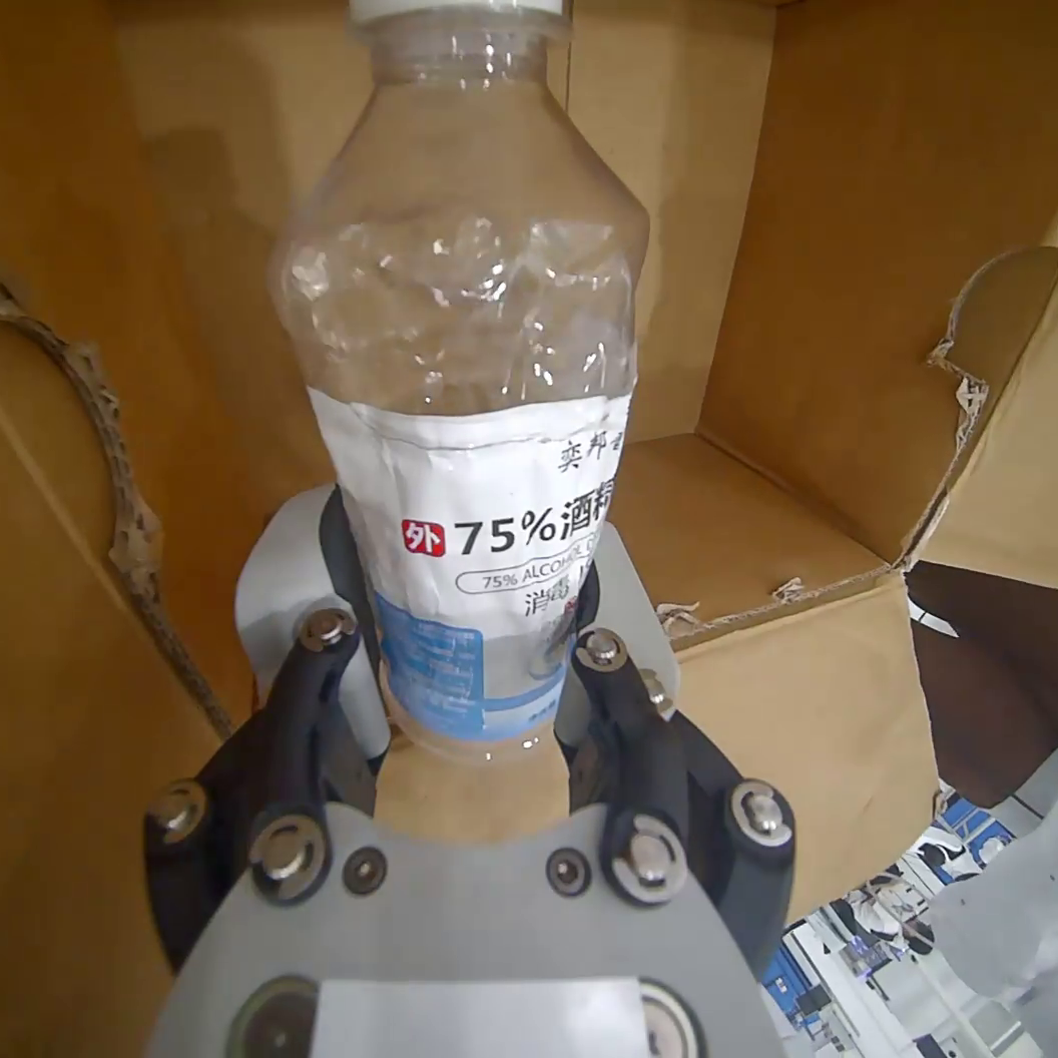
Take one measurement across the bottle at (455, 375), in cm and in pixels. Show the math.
Real size ≈ 5.3 cm
Edges: (300, 362), (631, 391)
Size in pixels = √((631 - 300)² + (391 - 362)²) = 332 px
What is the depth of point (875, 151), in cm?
19.2
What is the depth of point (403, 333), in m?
0.067
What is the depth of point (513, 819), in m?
0.164
